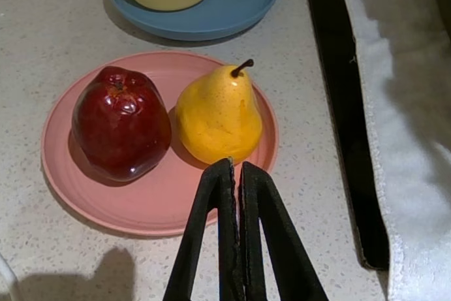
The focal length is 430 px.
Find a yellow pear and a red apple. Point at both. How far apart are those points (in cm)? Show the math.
Yellow pear: at (220, 118), depth ~ 31.6 cm
Red apple: at (121, 125), depth ~ 29.8 cm
Gap across the image ~ 7.1 cm
Depth gap = 31.6 - 29.8 = 1.8 cm
Straight-line distance = sqrt(gap across the image**2 + depth gap**2) = sqrt(7.1**2 + 1.8**2) = 7.3 cm
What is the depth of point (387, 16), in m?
0.470
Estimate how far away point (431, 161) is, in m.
0.371
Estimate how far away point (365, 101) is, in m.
0.412
